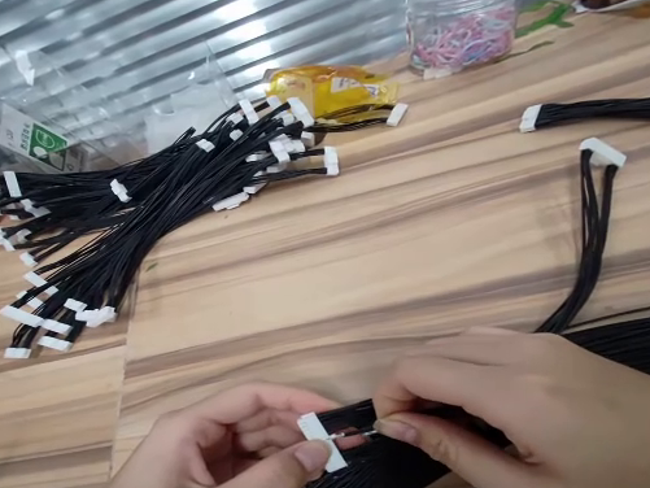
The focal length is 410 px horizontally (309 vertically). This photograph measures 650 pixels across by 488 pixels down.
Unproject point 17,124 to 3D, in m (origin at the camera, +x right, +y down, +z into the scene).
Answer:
(-0.286, -0.142, 0.386)

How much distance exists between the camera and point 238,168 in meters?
0.324

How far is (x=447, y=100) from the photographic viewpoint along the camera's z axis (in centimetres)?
36.7

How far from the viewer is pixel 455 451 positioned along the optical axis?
0.123 metres

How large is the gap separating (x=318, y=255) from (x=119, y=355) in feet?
0.509

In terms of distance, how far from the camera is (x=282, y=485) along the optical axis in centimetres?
12.1

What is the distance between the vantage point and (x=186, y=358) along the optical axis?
0.226 meters

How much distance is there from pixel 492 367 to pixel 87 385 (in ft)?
0.771

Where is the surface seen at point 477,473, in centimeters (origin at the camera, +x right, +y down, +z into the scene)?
(4.8, 9.6, 11.7)

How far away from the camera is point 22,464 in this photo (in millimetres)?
194

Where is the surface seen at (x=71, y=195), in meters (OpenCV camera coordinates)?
(-0.237, -0.057, 0.376)

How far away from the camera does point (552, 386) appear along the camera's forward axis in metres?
0.110

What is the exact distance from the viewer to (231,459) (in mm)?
159

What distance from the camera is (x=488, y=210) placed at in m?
0.261
